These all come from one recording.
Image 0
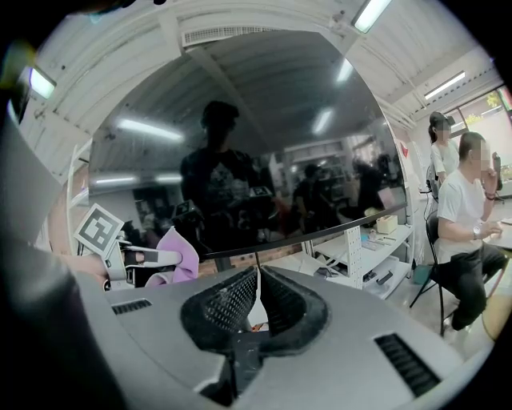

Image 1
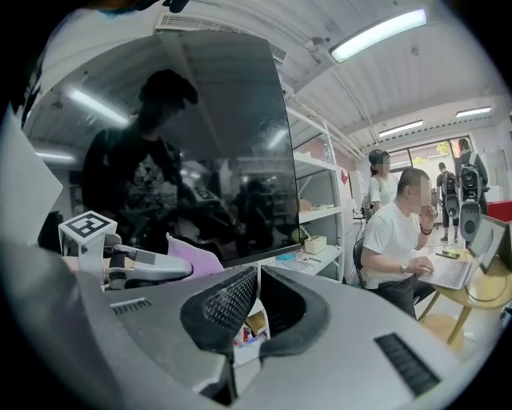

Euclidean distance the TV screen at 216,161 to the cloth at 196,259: 7in.
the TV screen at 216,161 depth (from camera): 8in.
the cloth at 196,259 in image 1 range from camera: 6in.
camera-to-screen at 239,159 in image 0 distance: 9in.
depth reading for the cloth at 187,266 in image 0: 8in.
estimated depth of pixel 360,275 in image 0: 22in.
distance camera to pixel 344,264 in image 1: 51in.
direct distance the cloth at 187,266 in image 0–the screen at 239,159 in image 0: 10in.
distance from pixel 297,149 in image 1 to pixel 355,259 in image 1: 61in.
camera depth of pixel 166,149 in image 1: 7in.
